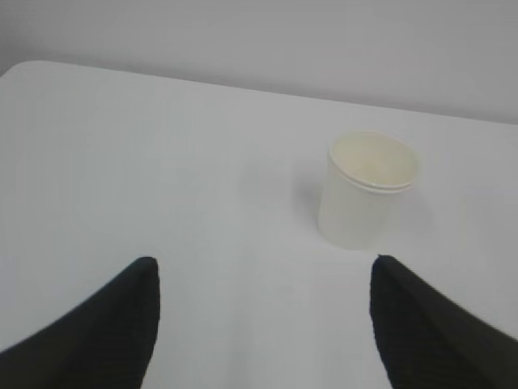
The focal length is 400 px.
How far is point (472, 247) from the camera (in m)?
0.362
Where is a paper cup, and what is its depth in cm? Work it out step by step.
Position in the image: (371, 166)
Edges: (331, 243), (385, 136)
Span in the image = sqrt((385 - 331)**2 + (243 - 136)**2) = 120 px
Real span ~ 9.9 cm
Depth = focal length * real span / span in the image = 400 * 9.9 / 120 = 33.0 cm
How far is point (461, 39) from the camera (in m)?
0.494
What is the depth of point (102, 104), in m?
0.460
